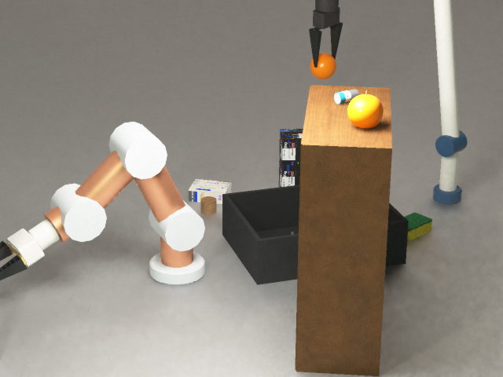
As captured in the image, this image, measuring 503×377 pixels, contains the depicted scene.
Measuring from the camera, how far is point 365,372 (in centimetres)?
262.1

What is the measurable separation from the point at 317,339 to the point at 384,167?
1.382 ft

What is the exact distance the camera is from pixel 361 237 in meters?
2.497

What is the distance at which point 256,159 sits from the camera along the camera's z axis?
3767mm

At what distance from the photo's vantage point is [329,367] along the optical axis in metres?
2.624

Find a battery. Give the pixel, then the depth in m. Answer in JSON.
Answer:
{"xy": [345, 96], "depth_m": 2.647}

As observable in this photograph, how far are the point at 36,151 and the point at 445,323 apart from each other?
5.089 ft

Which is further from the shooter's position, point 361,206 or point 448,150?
point 448,150

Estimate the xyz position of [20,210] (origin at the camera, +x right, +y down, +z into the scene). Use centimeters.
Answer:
(-64.4, 6.3, 340.1)

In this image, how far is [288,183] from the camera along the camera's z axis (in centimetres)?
345.0

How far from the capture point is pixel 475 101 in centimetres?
429.0

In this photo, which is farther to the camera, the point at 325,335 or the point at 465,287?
the point at 465,287

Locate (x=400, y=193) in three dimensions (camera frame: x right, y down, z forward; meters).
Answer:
(0.432, 0.015, 3.535)

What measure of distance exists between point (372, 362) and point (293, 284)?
44.8cm

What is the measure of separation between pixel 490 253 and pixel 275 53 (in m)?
1.845

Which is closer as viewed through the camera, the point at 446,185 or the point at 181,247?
the point at 181,247

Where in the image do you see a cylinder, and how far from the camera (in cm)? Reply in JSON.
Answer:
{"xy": [208, 205], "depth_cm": 337.4}

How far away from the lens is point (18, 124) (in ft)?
13.253

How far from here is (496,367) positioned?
2657 mm
